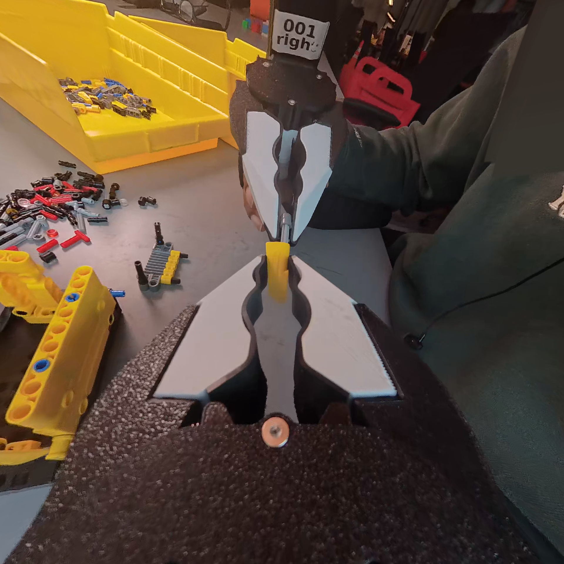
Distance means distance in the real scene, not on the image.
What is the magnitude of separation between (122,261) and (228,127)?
275mm

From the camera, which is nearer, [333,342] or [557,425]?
[333,342]

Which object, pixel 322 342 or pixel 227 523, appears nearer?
pixel 227 523

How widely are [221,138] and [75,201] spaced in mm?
264

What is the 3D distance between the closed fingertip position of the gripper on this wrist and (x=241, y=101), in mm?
127

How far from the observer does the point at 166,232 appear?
9.90 inches

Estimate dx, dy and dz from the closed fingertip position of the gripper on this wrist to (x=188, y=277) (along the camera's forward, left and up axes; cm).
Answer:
(7.0, 8.8, -1.0)

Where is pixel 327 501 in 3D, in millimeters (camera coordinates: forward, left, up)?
(43, -8, -39)

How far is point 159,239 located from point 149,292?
0.173 ft

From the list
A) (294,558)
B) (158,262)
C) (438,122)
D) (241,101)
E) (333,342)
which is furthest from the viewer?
(438,122)

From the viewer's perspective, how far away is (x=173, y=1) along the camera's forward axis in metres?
0.69

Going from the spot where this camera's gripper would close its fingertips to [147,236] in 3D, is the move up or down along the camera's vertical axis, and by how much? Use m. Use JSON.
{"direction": "up", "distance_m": 0.032}

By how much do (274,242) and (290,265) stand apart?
0.02 m

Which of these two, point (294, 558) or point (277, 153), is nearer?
point (294, 558)

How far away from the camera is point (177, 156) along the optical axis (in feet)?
1.14

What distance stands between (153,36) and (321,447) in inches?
21.66

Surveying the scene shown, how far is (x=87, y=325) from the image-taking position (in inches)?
4.72

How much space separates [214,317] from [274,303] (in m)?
0.14

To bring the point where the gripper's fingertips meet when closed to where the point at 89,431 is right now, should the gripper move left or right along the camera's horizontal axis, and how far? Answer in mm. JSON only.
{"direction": "left", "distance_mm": 45}

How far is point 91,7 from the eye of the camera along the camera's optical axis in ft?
1.22

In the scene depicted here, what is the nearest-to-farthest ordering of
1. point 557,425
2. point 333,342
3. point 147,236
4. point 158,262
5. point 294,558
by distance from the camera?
point 294,558
point 333,342
point 557,425
point 158,262
point 147,236

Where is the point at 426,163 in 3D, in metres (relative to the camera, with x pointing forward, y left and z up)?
(0.330, -0.201, 0.166)

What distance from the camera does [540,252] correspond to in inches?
6.31

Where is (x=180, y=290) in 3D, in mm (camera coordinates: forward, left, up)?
(213, 91, -8)

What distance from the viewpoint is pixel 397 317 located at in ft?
0.80

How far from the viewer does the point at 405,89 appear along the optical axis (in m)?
0.87

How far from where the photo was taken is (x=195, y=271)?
0.754 feet
